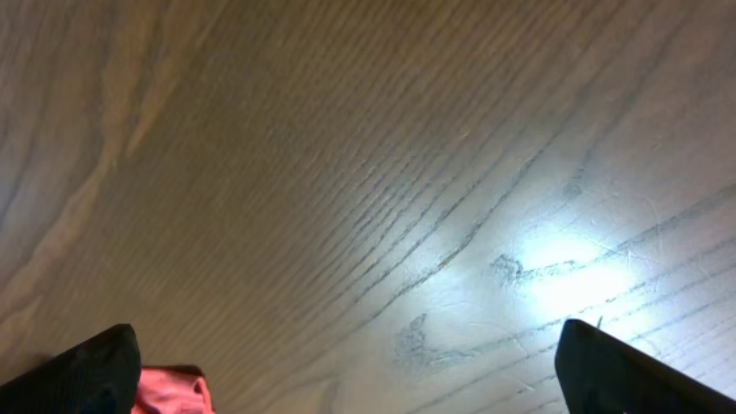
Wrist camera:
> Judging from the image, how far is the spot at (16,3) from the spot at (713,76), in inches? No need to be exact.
13
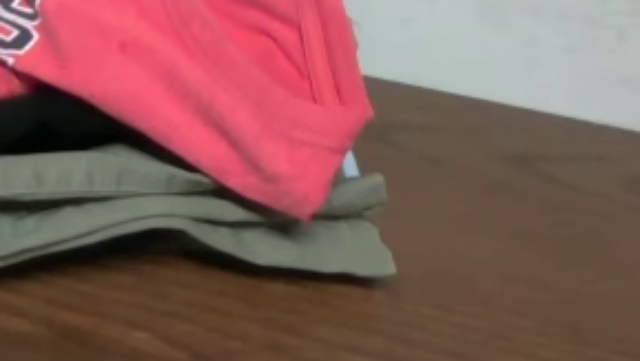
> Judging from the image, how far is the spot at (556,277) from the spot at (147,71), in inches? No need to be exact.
10
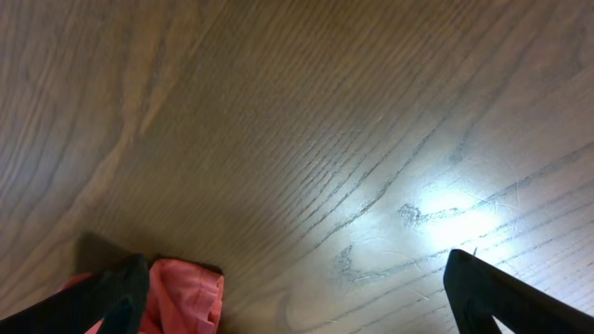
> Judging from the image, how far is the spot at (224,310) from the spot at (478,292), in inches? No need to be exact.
11
